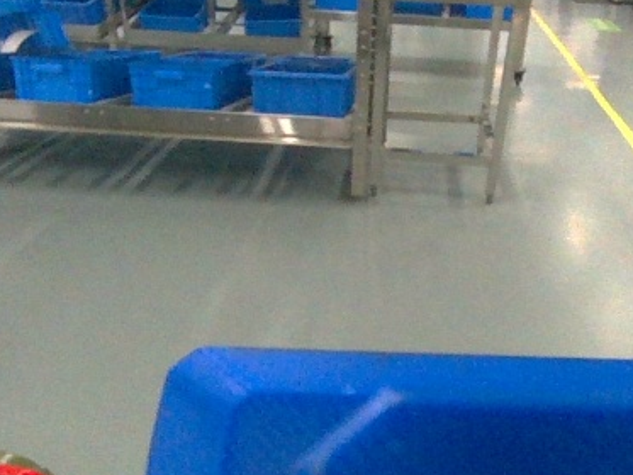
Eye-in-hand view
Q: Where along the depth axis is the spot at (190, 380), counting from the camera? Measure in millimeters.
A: 74 mm
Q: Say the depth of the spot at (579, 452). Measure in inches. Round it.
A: 2 in
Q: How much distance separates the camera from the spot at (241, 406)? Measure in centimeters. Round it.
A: 7 cm
